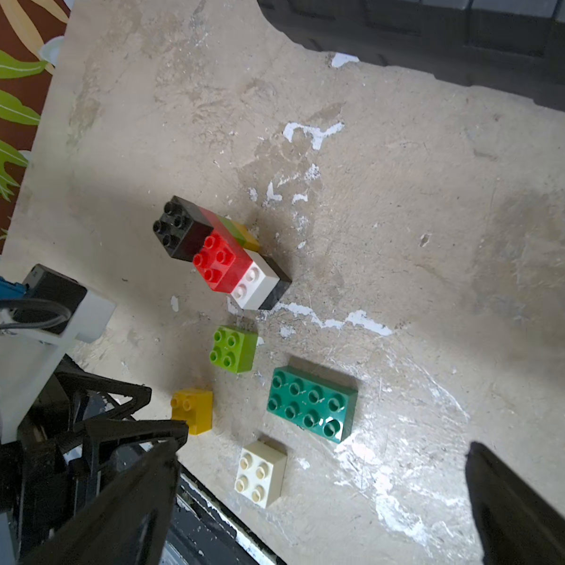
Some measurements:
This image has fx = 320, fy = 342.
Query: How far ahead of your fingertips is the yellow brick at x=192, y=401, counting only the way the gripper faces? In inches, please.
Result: approximately 5.6 in
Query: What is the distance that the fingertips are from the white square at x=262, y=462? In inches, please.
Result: approximately 6.8 in
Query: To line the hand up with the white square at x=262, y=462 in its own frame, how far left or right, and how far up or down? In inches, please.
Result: 1.6 in to the left, 5.4 in down
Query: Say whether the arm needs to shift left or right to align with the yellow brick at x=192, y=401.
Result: left
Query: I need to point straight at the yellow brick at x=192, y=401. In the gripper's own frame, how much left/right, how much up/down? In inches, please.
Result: 4.3 in to the left, 5.0 in down
